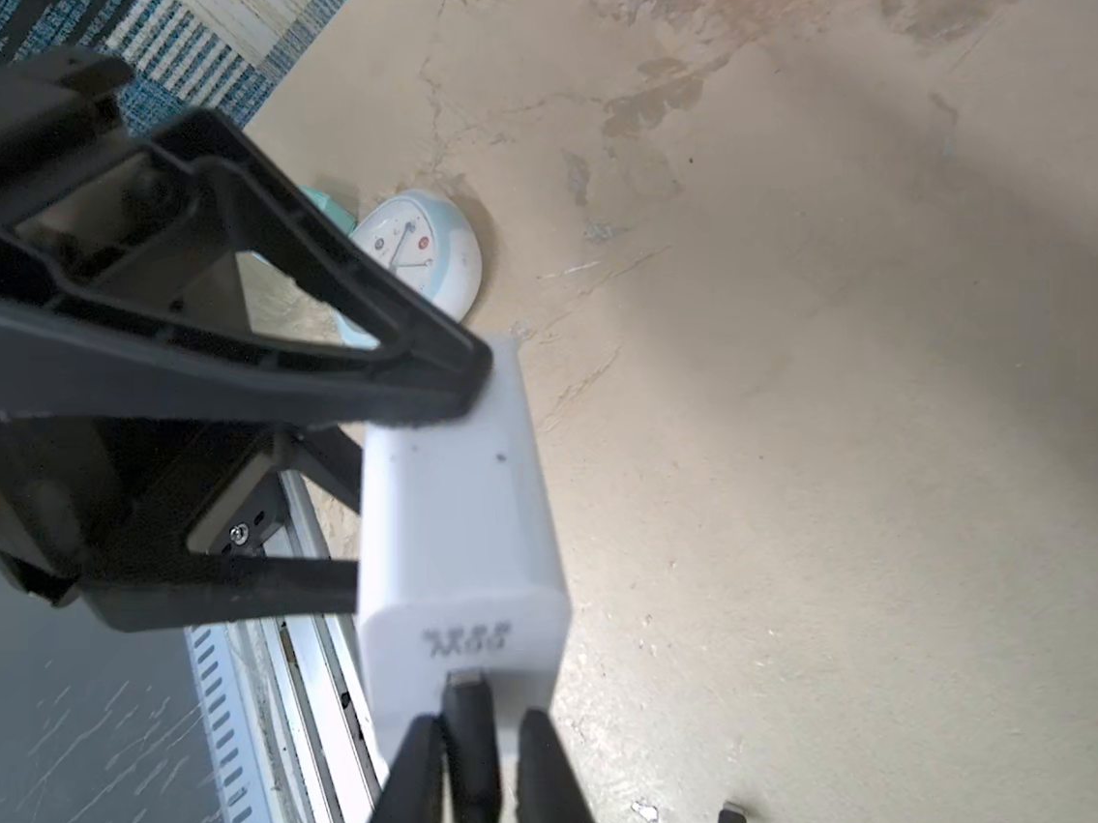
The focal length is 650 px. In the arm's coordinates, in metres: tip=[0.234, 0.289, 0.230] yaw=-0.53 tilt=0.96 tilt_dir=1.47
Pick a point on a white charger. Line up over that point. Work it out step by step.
White charger: at (460, 536)
Going straight down, the gripper lands at: (486, 760)
Gap right in the picture ≈ 0.003 m
Gap up in the picture ≈ 0.028 m
Picture right, in the arm's axes = (cos(yaw), sin(yaw)) = (cos(-0.53), sin(-0.53)) = (0.863, -0.506)
Picture up, in the arm's axes = (-sin(yaw), cos(yaw)) = (0.506, 0.863)
Move = gap right * picture right + gap up * picture up = 0.003 * (0.863, -0.506) + 0.028 * (0.506, 0.863) = (0.017, 0.023) m
New position = tip + move = (0.234, 0.289) + (0.017, 0.023) = (0.251, 0.312) m
Length of the move = sqrt(0.017^2 + 0.023^2) = 0.029 m
Already lined up (within 0.02 m)? 0.029 >= 0.02, so no
